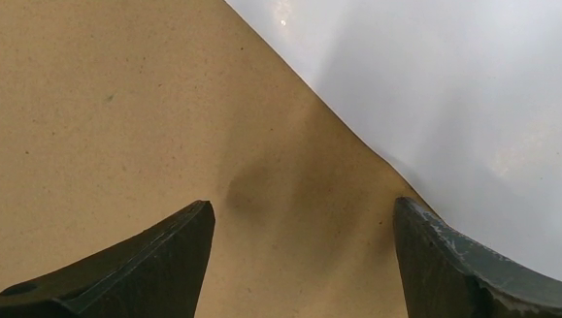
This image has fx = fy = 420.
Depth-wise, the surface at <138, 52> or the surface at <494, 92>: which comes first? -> surface at <494, 92>
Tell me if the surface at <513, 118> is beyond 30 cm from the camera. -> no
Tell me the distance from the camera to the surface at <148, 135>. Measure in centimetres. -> 16.3
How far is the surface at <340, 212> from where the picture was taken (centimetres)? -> 15.5
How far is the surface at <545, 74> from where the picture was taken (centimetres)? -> 12.3
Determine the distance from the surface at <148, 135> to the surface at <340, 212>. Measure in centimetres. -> 7.8
